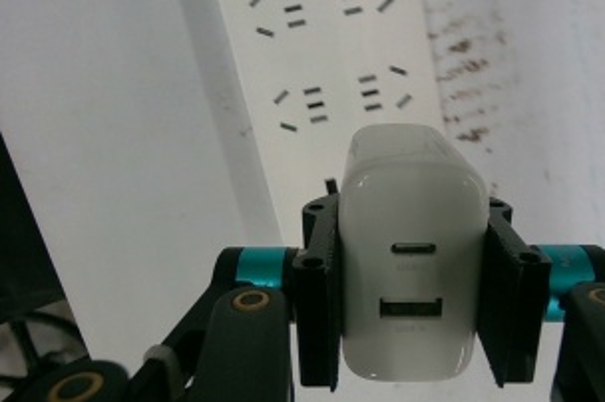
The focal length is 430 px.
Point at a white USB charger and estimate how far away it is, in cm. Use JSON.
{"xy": [410, 257], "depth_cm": 9.3}
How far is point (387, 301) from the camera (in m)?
0.096
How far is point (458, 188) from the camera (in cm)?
8.9
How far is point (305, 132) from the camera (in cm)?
19.6
